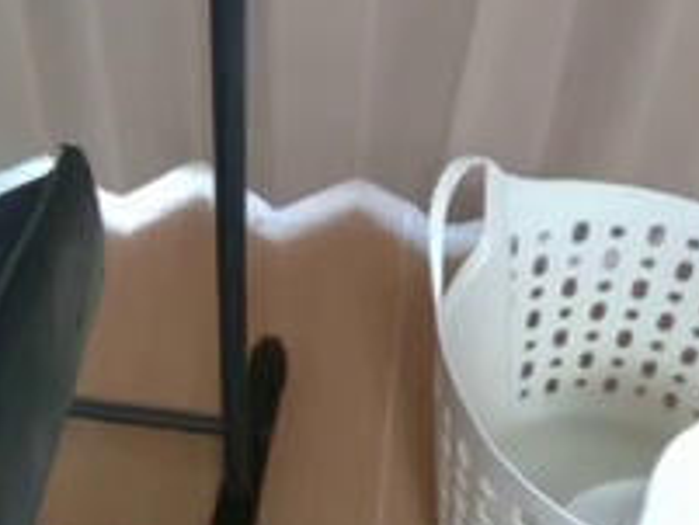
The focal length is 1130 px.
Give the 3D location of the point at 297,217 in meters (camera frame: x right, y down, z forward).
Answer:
(-0.063, -0.055, 1.404)

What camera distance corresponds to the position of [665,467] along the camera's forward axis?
0.763 meters

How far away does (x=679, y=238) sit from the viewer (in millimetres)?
1021

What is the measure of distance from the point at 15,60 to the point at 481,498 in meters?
0.747

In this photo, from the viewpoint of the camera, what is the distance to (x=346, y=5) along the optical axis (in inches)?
47.65

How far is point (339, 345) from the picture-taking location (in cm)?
127.0

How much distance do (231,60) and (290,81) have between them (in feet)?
1.731

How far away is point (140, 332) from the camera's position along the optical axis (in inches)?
49.73

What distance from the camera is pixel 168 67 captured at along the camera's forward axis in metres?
1.283

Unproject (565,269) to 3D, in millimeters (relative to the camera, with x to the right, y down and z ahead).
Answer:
(199, 7, 1042)

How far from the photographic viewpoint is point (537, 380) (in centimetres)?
112.9

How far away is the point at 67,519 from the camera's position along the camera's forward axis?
42.73 inches

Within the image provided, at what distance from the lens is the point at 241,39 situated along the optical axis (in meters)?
0.727

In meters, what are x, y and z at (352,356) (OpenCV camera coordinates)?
(0.004, 0.104, 1.263)

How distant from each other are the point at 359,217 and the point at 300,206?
7.8 centimetres

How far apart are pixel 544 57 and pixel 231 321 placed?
527 millimetres
